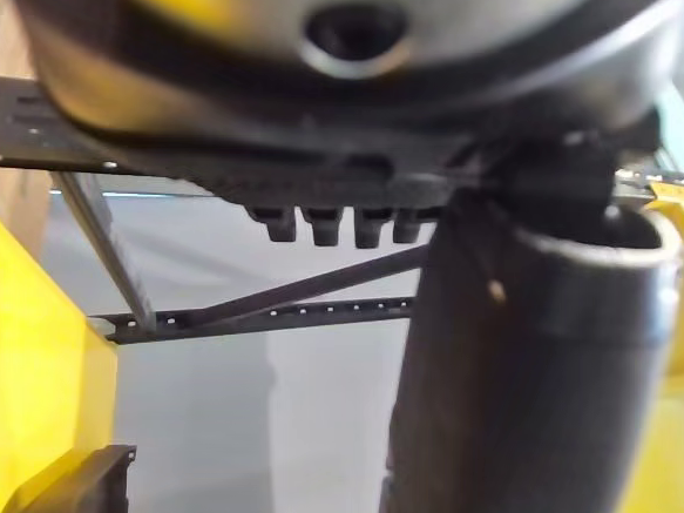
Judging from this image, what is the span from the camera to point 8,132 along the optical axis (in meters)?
0.204

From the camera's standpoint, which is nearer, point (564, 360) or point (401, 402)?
point (564, 360)

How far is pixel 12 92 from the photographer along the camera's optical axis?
0.680 ft

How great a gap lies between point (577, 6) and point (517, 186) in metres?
0.020

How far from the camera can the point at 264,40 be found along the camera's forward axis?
0.139 ft

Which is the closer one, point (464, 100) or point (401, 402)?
point (464, 100)

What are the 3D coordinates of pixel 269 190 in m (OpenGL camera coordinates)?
(-0.013, 0.011, -0.063)

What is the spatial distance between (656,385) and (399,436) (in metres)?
0.044

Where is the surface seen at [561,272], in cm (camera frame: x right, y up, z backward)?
(2.6, -0.2, -4.2)

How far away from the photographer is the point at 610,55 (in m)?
0.042

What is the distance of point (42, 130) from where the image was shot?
0.688 feet

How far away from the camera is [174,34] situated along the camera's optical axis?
41 millimetres

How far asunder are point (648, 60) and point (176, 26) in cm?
5.6

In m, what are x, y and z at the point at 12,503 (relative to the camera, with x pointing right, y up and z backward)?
(-0.259, -0.193, -0.262)

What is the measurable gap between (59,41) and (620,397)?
81 mm

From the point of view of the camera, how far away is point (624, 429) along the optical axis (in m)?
0.045

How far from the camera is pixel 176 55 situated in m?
0.043

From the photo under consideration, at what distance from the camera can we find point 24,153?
0.208m

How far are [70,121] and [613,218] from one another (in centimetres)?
7.6

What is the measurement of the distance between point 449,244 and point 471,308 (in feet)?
0.034
